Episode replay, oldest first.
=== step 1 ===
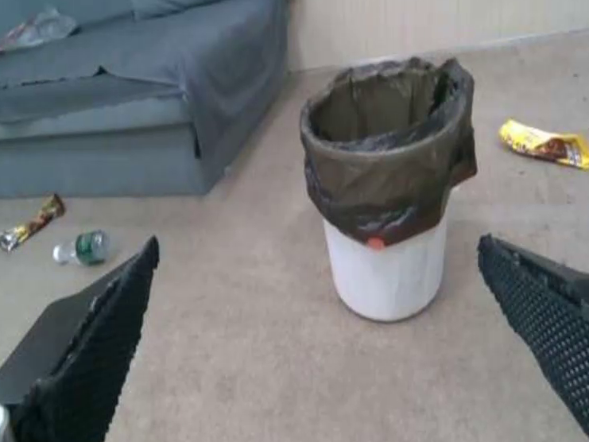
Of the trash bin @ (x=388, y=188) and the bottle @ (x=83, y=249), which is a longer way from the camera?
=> Ranking the trash bin @ (x=388, y=188) and the bottle @ (x=83, y=249) by depth, the farther comes out as the bottle.
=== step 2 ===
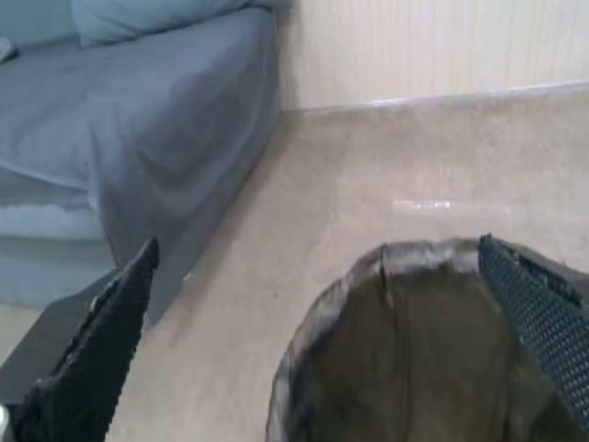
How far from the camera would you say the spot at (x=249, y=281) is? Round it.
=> The picture puts the spot at (x=249, y=281) at a depth of 80 centimeters.
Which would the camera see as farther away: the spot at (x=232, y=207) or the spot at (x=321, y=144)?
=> Of the two, the spot at (x=232, y=207) and the spot at (x=321, y=144), the farther is the spot at (x=321, y=144).
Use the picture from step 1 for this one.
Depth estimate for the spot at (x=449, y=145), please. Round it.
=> Judging by eye, the spot at (x=449, y=145) is 55 centimeters from the camera.
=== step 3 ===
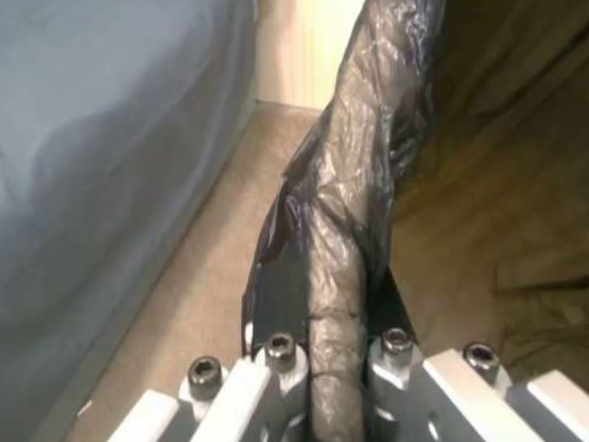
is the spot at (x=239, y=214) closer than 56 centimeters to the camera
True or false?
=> false
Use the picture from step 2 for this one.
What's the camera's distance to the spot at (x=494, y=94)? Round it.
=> Seen from the camera, the spot at (x=494, y=94) lies at a depth of 119 centimeters.
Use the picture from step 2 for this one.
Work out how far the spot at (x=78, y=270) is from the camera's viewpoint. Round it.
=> Looking through the camera, the spot at (x=78, y=270) is about 73 centimeters away.
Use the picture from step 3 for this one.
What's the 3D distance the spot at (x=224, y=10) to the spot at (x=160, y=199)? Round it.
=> From the spot at (x=224, y=10) to the spot at (x=160, y=199) it is 28 centimeters.
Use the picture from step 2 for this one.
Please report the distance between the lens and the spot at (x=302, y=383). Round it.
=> The spot at (x=302, y=383) is at a depth of 30 centimeters.
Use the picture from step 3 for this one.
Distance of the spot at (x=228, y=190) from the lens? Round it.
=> The spot at (x=228, y=190) is at a depth of 81 centimeters.
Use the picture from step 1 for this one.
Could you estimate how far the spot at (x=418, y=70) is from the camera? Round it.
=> Seen from the camera, the spot at (x=418, y=70) lies at a depth of 68 centimeters.
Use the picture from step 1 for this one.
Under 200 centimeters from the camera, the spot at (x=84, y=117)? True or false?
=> true
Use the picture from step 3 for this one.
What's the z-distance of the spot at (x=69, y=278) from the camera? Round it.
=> The scene depth at the spot at (x=69, y=278) is 41 centimeters.
